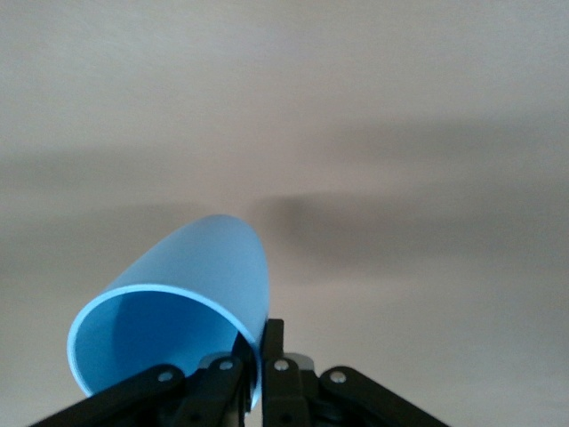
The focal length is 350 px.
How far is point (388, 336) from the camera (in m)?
0.365
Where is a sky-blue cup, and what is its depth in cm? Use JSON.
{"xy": [179, 307], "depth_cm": 20.2}
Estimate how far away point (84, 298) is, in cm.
36.4
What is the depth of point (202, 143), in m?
0.296
